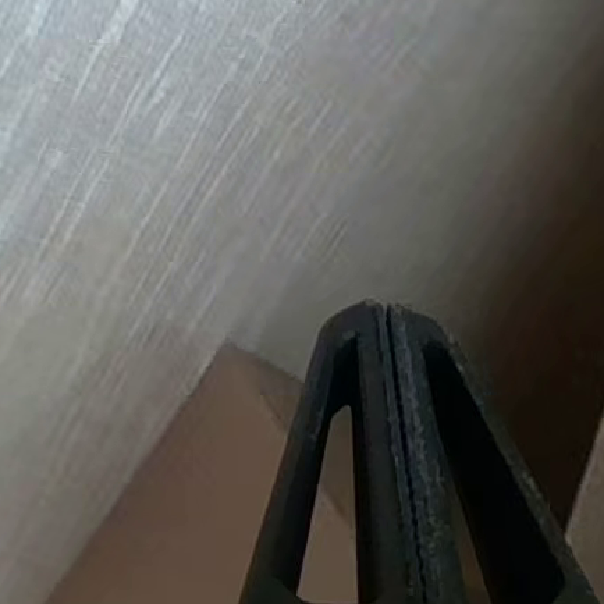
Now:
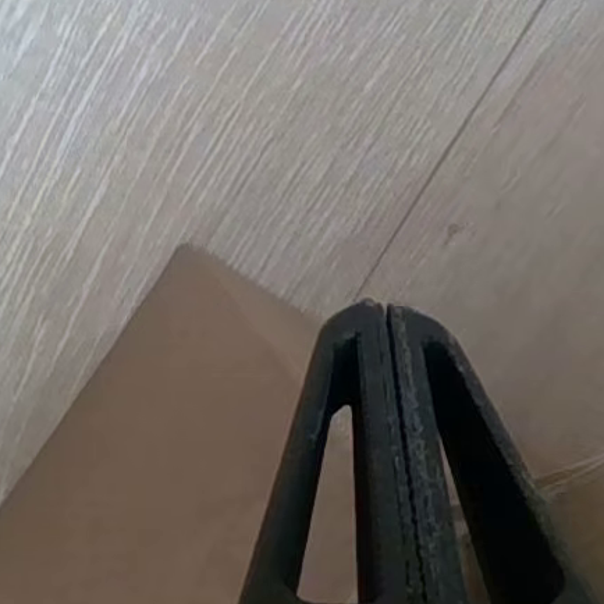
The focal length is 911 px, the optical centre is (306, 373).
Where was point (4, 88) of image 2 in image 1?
[135, 173]
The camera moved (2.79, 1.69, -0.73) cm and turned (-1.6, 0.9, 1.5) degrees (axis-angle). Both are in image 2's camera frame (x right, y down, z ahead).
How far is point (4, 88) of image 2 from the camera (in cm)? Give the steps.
Same point in image 1: (135, 173)
Lens distortion: small
Without the rotation = (135, 173) rotated by (1.6, -0.9, -1.5) degrees = (113, 150)
Parallax in x = 113 - 4 = 109 px
Pixels from centre = 113 - 306 = -193 px
Depth = (focal length * move right - pixels from centre * move ahead) / parallax = (911 * 2.79 - (-193) * (-0.73)) / 109 = (2541.69 - 140.89) / 109 = 2400.8 / 109 = 22.0 cm
